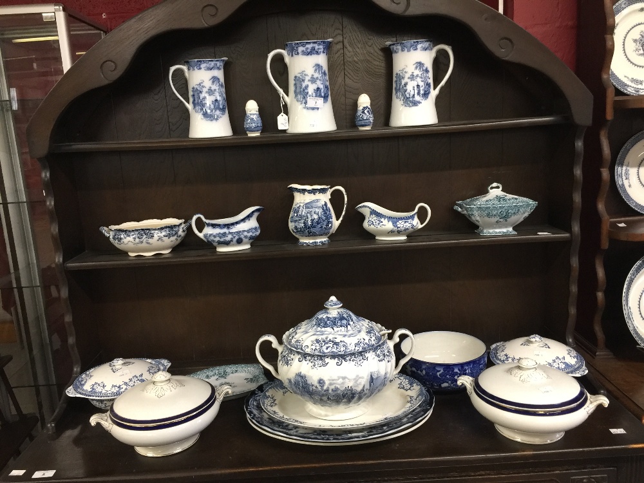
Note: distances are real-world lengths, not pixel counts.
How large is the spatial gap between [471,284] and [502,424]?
53 centimetres

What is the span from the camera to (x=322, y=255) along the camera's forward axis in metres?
1.64

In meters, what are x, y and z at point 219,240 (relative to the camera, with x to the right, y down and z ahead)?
(-0.27, 0.00, 1.48)

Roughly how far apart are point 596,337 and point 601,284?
157 mm

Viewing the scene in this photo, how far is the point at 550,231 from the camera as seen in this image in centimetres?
153

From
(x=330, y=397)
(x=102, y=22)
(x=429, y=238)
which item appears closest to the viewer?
(x=330, y=397)

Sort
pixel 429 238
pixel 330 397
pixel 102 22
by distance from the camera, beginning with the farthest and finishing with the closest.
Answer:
pixel 102 22
pixel 429 238
pixel 330 397

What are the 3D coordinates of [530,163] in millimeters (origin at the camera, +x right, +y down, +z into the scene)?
(599, -225, 1619)

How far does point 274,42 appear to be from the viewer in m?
1.54

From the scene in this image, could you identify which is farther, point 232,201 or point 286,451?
point 232,201

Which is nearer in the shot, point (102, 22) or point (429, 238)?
point (429, 238)

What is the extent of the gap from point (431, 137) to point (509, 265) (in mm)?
451

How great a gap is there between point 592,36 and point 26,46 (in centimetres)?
161

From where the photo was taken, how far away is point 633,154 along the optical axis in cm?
160

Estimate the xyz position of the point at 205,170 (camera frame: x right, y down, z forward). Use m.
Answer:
(-0.33, -0.20, 1.61)

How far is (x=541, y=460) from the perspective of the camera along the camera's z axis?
122 cm

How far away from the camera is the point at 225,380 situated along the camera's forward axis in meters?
1.59

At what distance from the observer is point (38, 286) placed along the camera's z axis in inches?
72.9

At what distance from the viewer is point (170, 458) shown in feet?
4.14

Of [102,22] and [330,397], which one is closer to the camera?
[330,397]

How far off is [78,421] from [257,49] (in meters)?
1.08

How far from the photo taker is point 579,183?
57.2 inches

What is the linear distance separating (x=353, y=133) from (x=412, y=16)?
1.06ft
